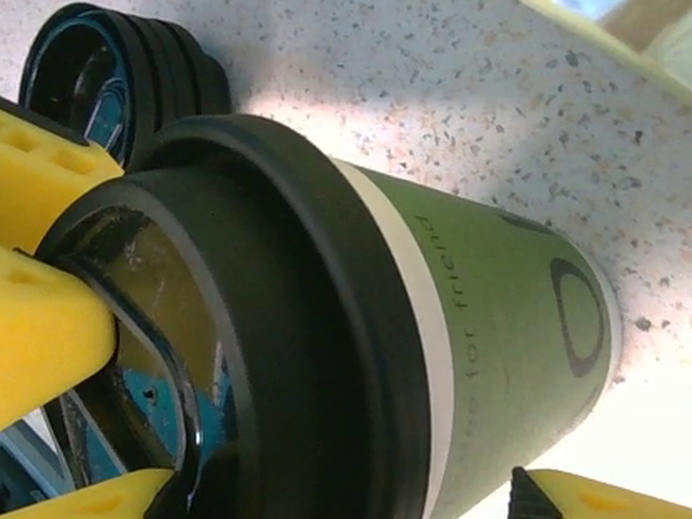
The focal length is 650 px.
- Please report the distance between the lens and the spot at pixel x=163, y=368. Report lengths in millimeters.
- 100 millimeters
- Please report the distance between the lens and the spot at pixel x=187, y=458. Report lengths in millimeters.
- 98 millimeters
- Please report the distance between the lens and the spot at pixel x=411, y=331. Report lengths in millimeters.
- 90 millimeters
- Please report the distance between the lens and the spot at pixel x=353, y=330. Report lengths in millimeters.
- 84 millimeters
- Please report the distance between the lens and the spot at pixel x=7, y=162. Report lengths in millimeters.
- 140 millimeters
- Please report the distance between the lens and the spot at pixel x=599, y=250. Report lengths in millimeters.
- 176 millimeters
